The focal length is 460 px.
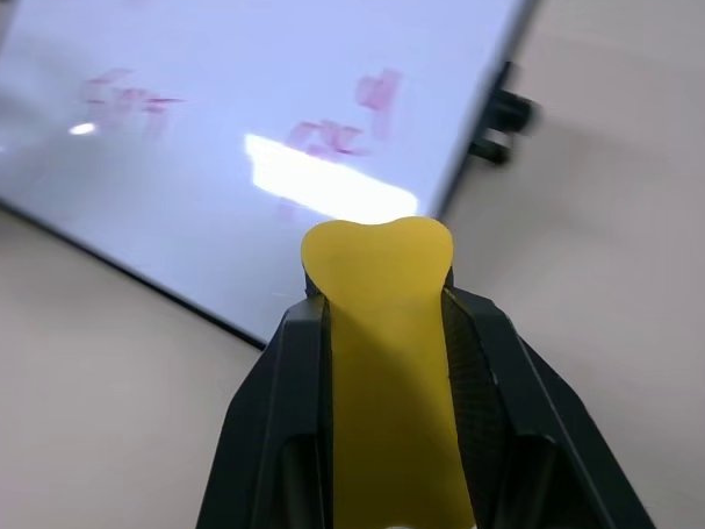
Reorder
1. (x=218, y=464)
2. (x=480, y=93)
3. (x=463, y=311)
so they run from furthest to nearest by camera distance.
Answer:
1. (x=480, y=93)
2. (x=463, y=311)
3. (x=218, y=464)

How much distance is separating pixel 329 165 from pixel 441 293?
0.095 m

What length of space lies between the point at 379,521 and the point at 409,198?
11.3 cm

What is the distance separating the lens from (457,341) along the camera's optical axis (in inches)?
3.40

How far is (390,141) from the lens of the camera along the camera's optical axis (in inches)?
6.73

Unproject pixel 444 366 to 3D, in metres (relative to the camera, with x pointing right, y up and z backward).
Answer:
(0.019, -0.021, -0.093)

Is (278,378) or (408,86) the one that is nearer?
(278,378)

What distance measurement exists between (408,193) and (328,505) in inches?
4.77

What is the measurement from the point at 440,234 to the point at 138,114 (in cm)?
16.6

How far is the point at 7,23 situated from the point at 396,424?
0.935 feet

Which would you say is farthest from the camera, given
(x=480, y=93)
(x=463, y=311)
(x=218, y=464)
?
(x=480, y=93)

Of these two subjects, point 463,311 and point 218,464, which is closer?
point 218,464

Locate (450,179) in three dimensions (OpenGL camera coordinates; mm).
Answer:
(35, 31, -166)

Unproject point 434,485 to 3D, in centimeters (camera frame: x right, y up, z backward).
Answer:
(1.5, -4.1, -8.5)

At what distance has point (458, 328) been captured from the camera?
0.279ft

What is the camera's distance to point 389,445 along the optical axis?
89mm

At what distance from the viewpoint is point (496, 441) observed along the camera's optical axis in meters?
0.065

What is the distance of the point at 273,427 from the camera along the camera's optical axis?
0.062m

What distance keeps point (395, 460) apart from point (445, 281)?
0.037m

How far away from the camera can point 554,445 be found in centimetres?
6.1

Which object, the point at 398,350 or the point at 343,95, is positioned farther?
the point at 343,95

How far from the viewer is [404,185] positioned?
169 millimetres

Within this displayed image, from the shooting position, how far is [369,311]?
9.4 cm
